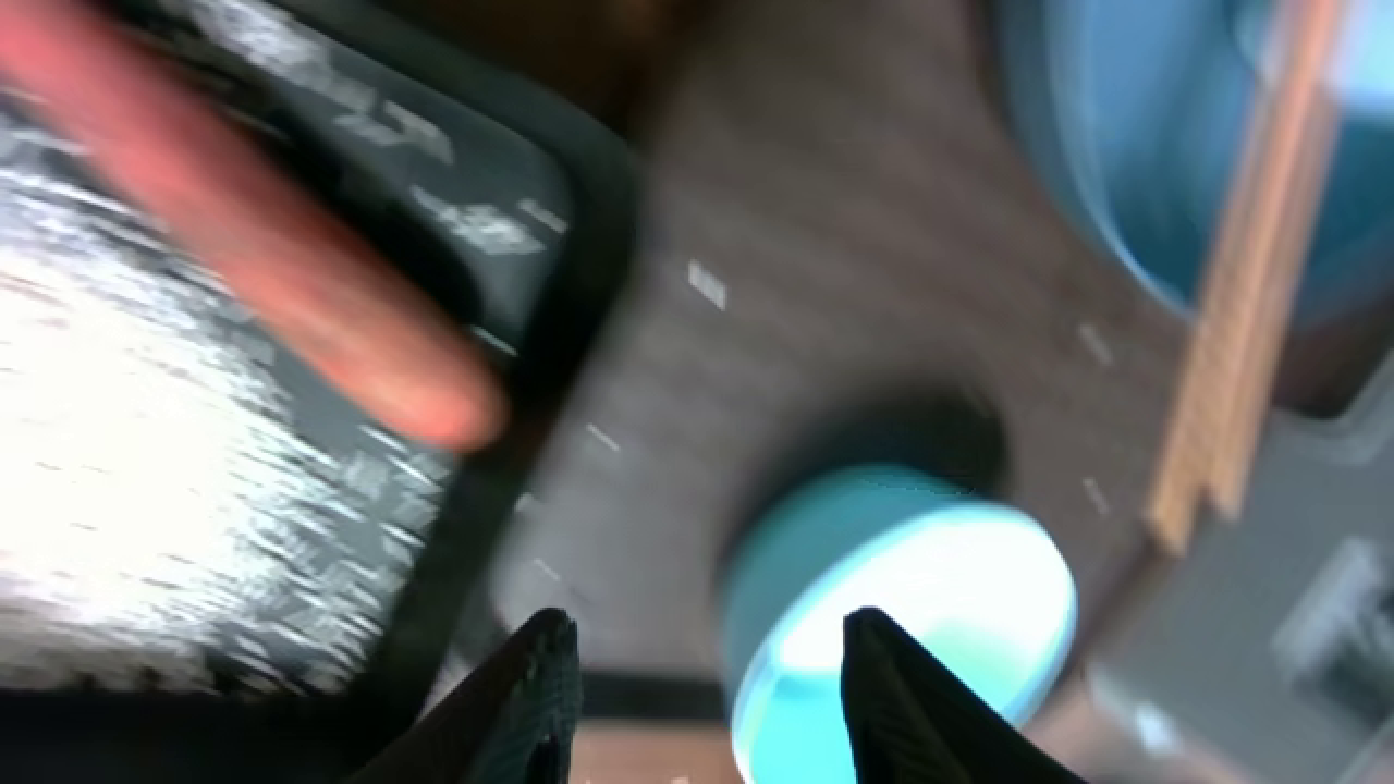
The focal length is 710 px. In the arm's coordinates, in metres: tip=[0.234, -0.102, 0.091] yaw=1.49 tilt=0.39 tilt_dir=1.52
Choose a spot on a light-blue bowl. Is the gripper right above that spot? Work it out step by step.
Light-blue bowl: at (878, 541)
Where the gripper would land: (547, 367)
Gap right in the image ≈ 0.079 m
Gap up in the image ≈ -0.048 m
Image right, in the arm's axes = (cos(yaw), sin(yaw)) = (cos(1.49), sin(1.49)) = (0.081, 0.997)
Image up, in the arm's axes = (-sin(yaw), cos(yaw)) = (-0.997, 0.081)
Move = gap right × image right + gap up × image up = 0.079 × (0.081, 0.997) + (-0.048) × (-0.997, 0.081) = (0.054, 0.075) m
New position = tip + move = (0.234, -0.102) + (0.054, 0.075) = (0.288, -0.027) m
Length of the move = √(0.054² + 0.075²) = 0.092 m
Lined up (within 0.02 m)? 0.092 ≥ 0.02, so no
